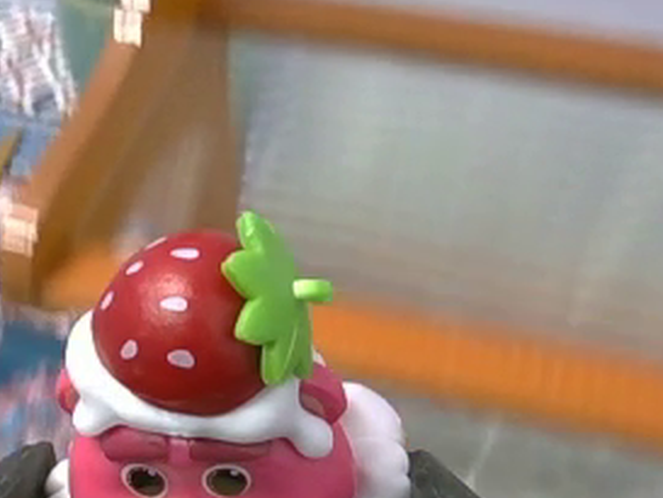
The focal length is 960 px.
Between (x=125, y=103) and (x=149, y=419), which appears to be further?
(x=125, y=103)

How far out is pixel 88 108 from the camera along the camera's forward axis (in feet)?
0.913

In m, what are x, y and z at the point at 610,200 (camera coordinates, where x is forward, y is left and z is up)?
(0.490, -0.137, 0.023)

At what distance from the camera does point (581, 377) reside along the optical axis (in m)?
0.239

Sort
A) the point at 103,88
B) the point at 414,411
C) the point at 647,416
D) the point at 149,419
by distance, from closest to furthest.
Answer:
the point at 149,419 < the point at 647,416 < the point at 103,88 < the point at 414,411

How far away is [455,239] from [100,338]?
382 mm

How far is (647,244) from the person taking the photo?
0.472 metres

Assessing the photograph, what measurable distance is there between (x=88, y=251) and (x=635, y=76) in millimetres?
176

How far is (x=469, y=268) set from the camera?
464 mm

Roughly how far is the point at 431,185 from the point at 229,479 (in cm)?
39.8

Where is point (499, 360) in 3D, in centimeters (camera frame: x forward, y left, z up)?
(24.2, -4.2, -2.8)

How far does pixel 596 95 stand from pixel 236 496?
24.0cm

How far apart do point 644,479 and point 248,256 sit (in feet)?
1.082

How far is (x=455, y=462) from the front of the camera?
39.4 centimetres

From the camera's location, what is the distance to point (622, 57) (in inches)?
12.33

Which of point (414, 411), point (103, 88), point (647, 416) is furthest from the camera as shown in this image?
point (414, 411)

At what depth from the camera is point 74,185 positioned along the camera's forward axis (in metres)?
0.265

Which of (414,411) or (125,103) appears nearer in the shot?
(125,103)

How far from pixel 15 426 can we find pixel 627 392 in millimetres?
272

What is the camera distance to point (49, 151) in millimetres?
268

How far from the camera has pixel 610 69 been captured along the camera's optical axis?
31.3 cm

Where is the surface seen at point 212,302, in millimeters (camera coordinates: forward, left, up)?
(100, 13, -6)
